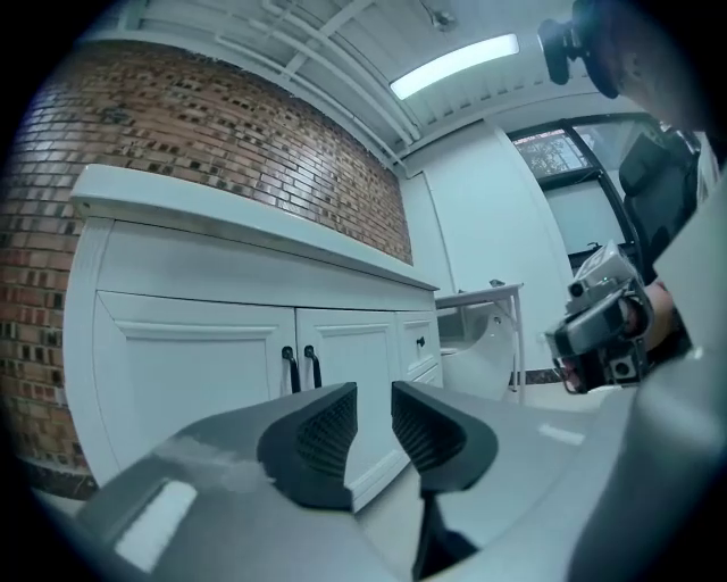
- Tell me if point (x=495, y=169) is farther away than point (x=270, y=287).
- Yes.
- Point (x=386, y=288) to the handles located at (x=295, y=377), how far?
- 341 millimeters.
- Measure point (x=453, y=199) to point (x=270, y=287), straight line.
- 2232 millimeters.
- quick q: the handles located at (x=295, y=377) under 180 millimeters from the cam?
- No.
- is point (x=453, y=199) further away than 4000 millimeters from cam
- No.
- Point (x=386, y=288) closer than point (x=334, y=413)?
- No.
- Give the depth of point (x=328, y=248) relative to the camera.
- 315 millimeters.
